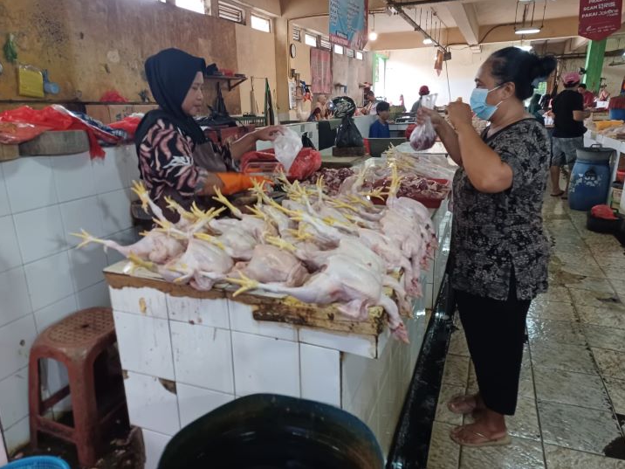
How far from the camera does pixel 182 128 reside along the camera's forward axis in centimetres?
229

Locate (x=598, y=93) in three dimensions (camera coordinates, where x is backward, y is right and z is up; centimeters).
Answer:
(-1449, 944, 464)

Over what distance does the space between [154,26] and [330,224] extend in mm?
5898

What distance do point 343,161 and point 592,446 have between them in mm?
2841

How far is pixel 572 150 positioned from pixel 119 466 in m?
8.06

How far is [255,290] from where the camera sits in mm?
1358

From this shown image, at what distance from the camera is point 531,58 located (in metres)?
1.84

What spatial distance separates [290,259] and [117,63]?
17.6 feet

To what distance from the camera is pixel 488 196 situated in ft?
6.22

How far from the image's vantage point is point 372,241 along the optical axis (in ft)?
5.00

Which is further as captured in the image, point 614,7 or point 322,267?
point 614,7

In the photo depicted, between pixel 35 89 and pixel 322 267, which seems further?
pixel 35 89

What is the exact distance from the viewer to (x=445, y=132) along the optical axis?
7.75 feet

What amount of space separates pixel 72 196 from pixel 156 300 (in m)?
1.26

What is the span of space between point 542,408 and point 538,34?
16011 mm

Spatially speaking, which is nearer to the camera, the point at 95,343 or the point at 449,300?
the point at 95,343

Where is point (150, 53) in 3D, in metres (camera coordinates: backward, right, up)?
(-6.15, -2.27, 2.53)

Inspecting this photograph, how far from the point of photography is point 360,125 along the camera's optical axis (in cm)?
879

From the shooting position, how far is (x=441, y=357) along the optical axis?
319 cm

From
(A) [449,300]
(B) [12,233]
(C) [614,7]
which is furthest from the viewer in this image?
(C) [614,7]

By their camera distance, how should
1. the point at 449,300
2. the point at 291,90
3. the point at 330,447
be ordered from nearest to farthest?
1. the point at 330,447
2. the point at 449,300
3. the point at 291,90

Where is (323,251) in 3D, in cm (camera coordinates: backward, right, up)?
(-143, 4, -5)

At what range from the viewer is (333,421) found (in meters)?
1.04
